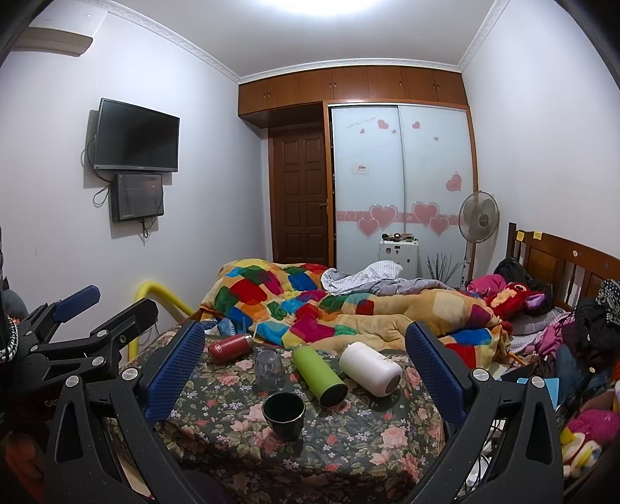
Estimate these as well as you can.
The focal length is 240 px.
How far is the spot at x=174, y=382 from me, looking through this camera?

9.1 cm

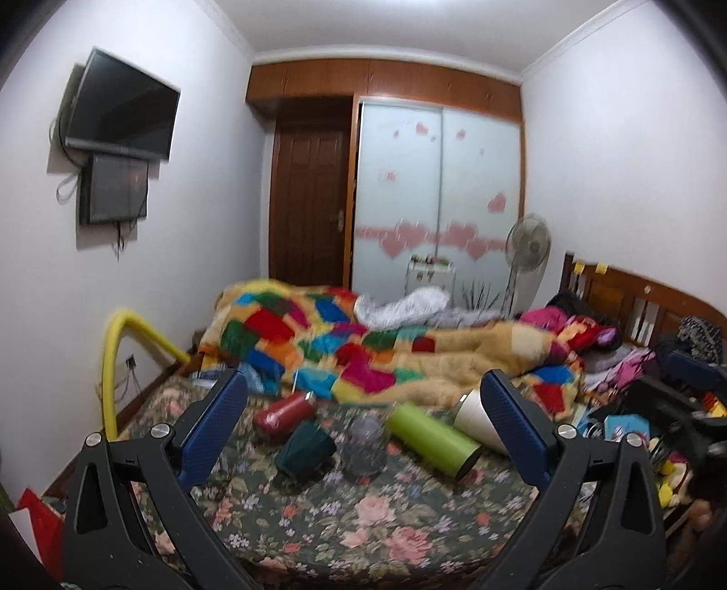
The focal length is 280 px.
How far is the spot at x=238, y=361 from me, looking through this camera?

78.4 cm

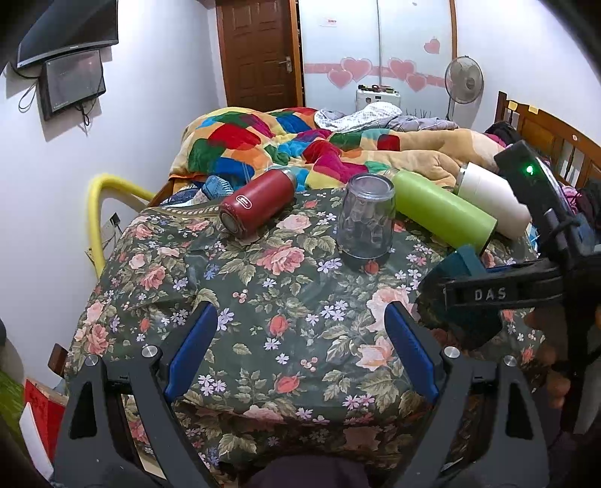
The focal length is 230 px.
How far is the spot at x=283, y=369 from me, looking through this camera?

18.4 cm

